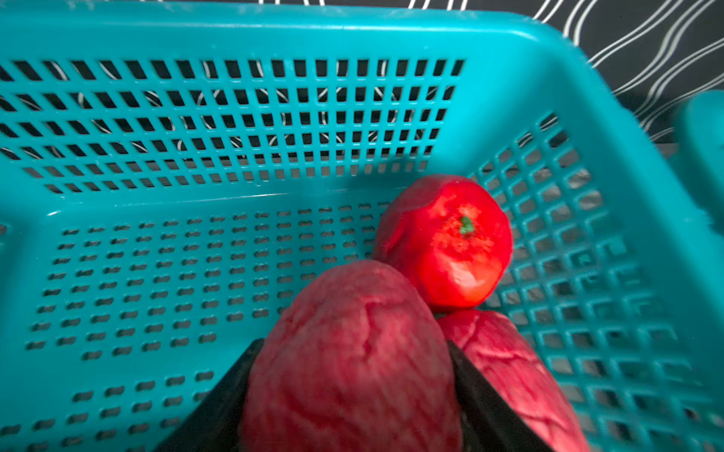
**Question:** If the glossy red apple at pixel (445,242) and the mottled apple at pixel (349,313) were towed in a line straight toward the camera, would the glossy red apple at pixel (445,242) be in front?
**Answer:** No

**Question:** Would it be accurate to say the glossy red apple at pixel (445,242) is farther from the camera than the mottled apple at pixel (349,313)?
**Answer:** Yes

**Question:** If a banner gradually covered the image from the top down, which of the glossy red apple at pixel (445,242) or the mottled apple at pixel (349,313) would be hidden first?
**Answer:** The glossy red apple

